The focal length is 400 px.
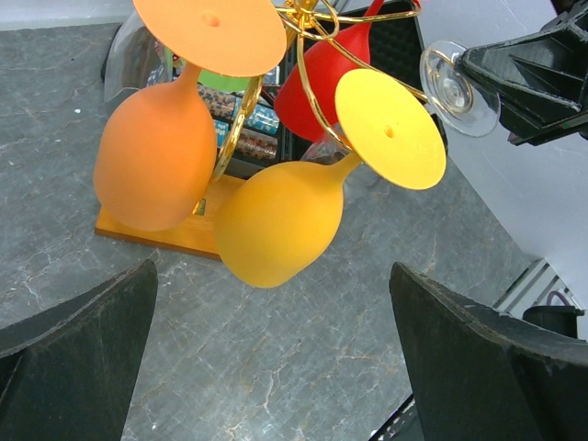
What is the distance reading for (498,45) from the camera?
26.9 centimetres

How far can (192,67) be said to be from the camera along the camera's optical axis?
0.215m

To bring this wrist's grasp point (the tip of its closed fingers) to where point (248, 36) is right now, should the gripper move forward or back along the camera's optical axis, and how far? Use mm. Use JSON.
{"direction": "forward", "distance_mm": 40}

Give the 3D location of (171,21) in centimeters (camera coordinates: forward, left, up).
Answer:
(17.0, 5.3, 8.7)

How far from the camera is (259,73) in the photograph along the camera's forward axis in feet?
0.594

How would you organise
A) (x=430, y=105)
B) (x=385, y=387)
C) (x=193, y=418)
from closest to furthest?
(x=430, y=105) → (x=193, y=418) → (x=385, y=387)

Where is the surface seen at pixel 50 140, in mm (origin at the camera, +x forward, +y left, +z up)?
(477, 301, 99)

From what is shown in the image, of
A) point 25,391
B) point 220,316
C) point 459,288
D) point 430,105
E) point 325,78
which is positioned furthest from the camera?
point 459,288

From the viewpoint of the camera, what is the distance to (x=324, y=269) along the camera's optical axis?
1.877 feet

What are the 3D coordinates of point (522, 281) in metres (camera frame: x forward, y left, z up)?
(0.759, -0.430, -0.115)

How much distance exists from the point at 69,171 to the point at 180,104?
314 mm

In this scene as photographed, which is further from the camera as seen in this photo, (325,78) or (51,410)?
(325,78)

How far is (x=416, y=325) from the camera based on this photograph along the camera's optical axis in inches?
4.76

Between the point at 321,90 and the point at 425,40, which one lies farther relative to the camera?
the point at 425,40

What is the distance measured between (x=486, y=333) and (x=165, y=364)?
1.331ft

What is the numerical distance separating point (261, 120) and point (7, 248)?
13.56 inches

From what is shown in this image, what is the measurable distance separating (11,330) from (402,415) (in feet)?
1.758

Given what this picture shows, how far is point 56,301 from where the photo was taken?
402 mm

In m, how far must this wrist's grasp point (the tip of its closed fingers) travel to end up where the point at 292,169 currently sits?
0.130

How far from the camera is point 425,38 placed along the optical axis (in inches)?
32.82

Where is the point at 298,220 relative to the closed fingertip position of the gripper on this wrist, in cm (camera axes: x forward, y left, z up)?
(11.7, -1.0, 1.9)

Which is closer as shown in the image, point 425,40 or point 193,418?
point 193,418

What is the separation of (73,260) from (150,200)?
22.4cm

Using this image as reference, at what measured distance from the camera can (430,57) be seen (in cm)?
26.4

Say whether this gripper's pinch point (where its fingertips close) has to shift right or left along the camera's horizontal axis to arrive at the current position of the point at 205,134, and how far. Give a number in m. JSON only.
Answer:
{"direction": "left", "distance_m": 0.049}

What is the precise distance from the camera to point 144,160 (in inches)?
9.61

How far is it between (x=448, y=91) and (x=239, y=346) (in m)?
0.353
